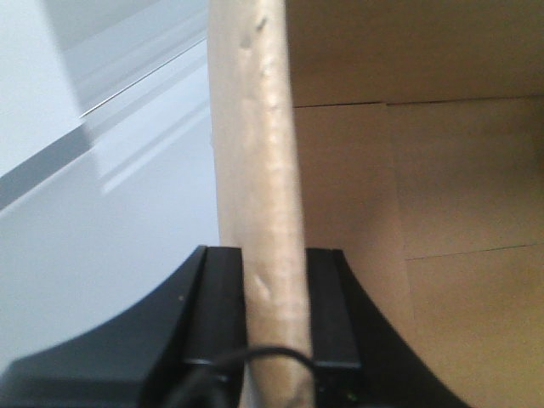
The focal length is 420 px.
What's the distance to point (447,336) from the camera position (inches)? The camera is 12.9 inches from point (447,336).
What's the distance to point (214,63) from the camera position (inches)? The camera is 6.7 inches from point (214,63).
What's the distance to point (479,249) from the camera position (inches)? The camera is 13.7 inches from point (479,249).
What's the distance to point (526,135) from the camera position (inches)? The camera is 14.8 inches from point (526,135).
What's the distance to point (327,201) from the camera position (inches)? The camera is 13.1 inches from point (327,201).
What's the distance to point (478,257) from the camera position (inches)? The camera is 13.7 inches from point (478,257).
